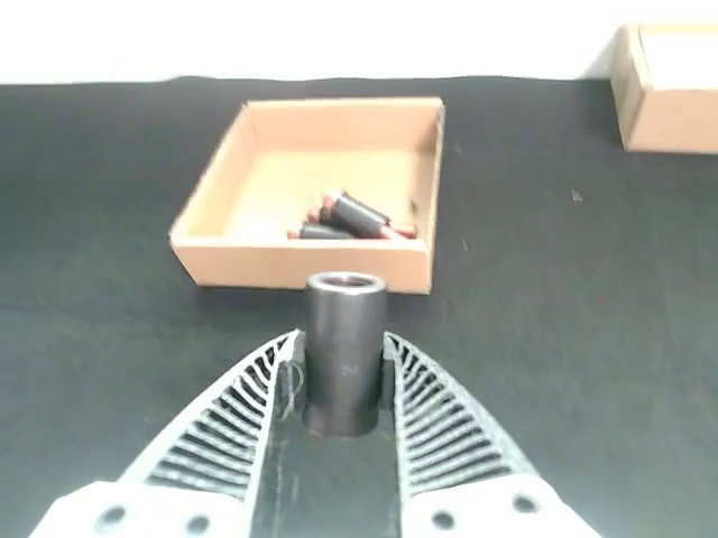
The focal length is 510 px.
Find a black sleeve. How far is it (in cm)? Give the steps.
Position in the image: (347, 308)
Edge pixels: (343, 437), (347, 273)
Size in pixels = √((347 − 343)² + (437 − 273)²) = 164 px
True size ≈ 4.0 cm
Depth = focal length × true size ÷ size in pixels = 510 × 4.0 ÷ 164 = 12.4 cm
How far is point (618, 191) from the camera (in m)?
0.352
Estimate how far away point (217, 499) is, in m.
0.076
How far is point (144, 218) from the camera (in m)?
0.403
